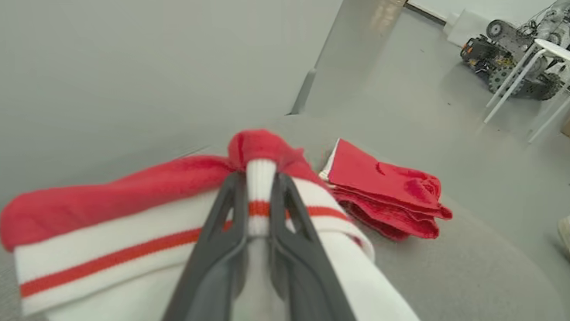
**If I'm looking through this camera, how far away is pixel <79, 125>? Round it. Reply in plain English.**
Seen from the camera, pixel <79, 125> lies at a depth of 61 centimeters.

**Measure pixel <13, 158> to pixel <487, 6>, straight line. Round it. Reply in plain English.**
Going straight from pixel <13, 158> to pixel <487, 6> covers 383 centimeters.

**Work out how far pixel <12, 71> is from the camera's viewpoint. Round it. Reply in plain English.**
Along the camera's viewing axis, pixel <12, 71> is 47 centimeters out.

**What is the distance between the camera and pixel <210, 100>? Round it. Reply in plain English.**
The distance between the lens and pixel <210, 100> is 88 centimeters.

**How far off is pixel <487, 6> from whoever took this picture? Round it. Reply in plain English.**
In camera coordinates, pixel <487, 6> has a depth of 341 centimeters.

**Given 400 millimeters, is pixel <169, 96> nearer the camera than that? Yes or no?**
no

